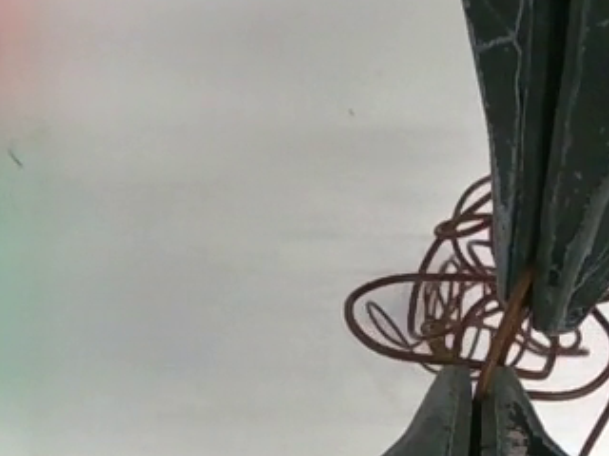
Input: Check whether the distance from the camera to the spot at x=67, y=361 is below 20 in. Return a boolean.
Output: true
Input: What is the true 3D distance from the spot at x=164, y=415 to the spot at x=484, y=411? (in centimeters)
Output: The distance is about 25.5 cm.
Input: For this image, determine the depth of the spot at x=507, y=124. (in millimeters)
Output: Looks like 112 mm.
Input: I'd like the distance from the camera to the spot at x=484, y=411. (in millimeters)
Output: Around 115 mm.
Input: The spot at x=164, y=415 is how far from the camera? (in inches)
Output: Somewhere near 13.8 in.
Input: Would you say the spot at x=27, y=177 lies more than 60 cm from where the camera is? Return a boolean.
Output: false
